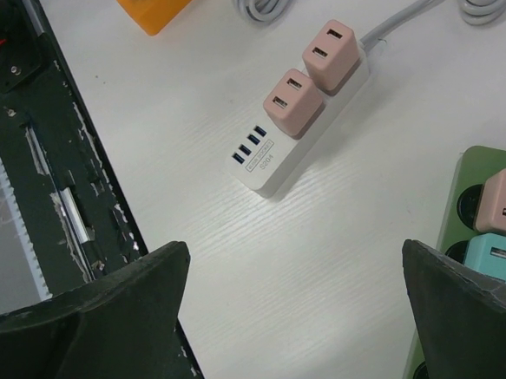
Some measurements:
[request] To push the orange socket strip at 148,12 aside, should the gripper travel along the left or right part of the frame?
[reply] left
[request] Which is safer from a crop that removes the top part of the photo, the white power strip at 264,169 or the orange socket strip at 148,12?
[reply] the white power strip
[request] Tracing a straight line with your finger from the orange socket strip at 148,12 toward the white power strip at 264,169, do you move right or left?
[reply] right
